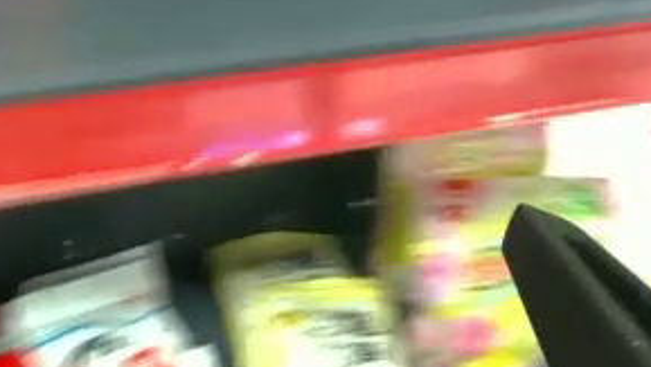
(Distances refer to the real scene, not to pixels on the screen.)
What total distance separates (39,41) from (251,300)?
17.52 inches

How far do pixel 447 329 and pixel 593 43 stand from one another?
35.6 cm

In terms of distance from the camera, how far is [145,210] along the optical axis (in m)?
0.74

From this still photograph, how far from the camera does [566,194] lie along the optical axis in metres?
0.67

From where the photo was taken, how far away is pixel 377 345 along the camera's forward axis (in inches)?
28.20

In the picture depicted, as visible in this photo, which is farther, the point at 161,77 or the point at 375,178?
the point at 375,178

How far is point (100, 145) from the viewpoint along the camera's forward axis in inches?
12.17

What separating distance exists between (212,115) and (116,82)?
4.4 centimetres

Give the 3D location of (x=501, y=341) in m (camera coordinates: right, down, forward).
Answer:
(0.153, 0.144, 0.697)

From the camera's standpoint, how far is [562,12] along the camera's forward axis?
0.38m

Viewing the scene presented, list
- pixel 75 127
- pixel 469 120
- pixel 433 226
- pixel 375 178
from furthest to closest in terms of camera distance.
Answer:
pixel 375 178, pixel 433 226, pixel 469 120, pixel 75 127

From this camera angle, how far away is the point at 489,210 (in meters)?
0.66

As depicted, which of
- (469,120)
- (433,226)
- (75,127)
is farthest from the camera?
(433,226)

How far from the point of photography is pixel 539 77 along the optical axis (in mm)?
381

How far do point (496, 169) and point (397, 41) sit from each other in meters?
0.38

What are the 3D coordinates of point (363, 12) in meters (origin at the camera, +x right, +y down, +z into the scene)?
(0.016, -0.080, 0.372)

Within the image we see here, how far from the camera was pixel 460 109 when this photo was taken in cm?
36.9

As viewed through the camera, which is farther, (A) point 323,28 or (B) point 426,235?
(B) point 426,235

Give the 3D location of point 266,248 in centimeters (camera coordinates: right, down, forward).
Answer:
(-6.5, 7.2, 80.5)

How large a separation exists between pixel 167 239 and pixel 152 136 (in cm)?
47.7

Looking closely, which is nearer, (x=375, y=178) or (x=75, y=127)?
(x=75, y=127)

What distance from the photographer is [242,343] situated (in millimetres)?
709

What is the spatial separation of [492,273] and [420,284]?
0.06 m
